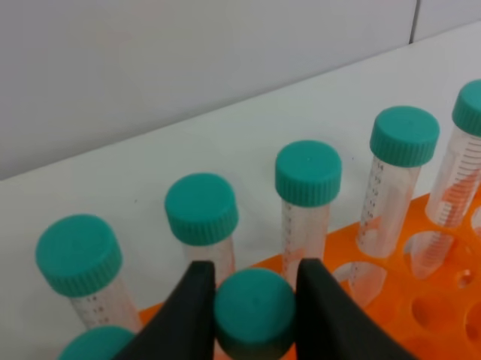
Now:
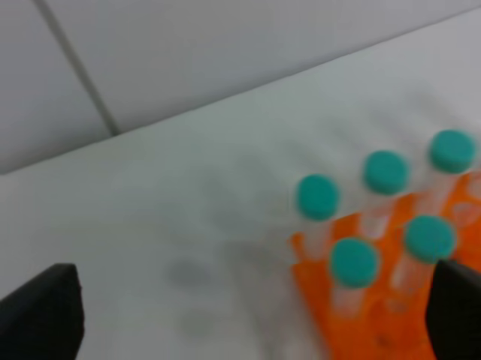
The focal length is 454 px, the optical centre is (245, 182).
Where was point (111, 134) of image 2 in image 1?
out of view
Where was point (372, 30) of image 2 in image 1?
[270, 71]
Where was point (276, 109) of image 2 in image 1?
[155, 155]
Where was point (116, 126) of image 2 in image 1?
out of view
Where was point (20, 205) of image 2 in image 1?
out of view
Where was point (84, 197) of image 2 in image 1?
out of view
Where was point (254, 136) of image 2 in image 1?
[121, 187]
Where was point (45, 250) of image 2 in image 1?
out of view
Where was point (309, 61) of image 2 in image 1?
[199, 105]
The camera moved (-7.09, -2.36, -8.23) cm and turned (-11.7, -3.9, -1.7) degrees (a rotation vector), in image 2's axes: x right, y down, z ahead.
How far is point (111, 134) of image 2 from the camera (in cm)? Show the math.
Same point in image 1: out of view, so can't triangulate
Depth by eye ≈ 40.9 cm
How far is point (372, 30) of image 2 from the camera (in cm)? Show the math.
Same point in image 1: (270, 71)
Lens distortion: small
Without the rotation = (270, 71) rotated by (11.7, 3.9, 1.7) degrees = (309, -34)
Disparity in y = -34 − 30 = -64 px
Pixels from centre = -34 − 182 = -216 px
Depth = (focal length × move down − pixels from centre × move ahead) ÷ disparity = (454 × (-2.36) − (-216) × (-8.23)) ÷ (-64) = (-1071.44 − 1777.68) ÷ (-64) = -2849.12 ÷ (-64) = 44.5 cm
